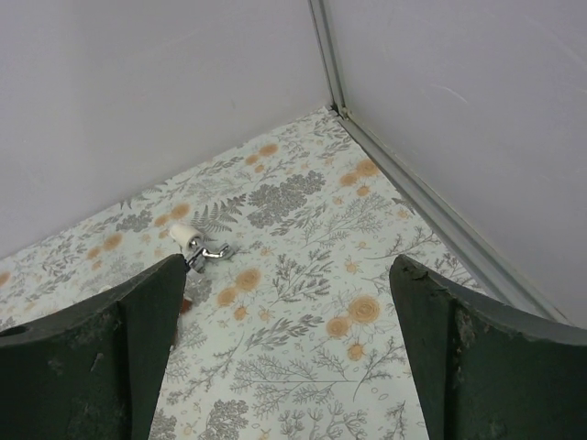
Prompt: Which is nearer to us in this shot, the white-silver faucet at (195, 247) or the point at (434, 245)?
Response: point at (434, 245)

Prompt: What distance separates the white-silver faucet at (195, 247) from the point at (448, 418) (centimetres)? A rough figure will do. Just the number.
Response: 53

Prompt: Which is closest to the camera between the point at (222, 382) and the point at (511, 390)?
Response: point at (511, 390)

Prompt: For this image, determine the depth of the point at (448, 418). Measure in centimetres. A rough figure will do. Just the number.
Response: 10

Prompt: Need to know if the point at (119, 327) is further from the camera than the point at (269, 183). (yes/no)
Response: no

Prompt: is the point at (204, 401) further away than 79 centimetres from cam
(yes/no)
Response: no

